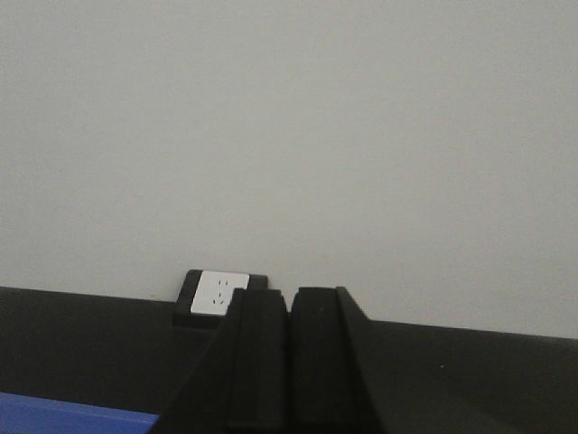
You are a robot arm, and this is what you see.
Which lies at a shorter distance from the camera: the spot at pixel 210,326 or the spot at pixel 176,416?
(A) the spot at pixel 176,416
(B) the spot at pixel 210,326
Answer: (A) the spot at pixel 176,416
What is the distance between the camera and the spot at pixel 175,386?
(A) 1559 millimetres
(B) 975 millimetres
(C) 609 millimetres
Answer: (C) 609 millimetres
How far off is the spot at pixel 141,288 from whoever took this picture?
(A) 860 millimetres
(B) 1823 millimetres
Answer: (A) 860 millimetres
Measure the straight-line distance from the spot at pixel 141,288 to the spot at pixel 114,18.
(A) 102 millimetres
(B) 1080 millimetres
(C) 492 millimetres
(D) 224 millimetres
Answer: (C) 492 millimetres
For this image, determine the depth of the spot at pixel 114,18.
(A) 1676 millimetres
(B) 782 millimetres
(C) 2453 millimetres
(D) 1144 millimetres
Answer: (B) 782 millimetres
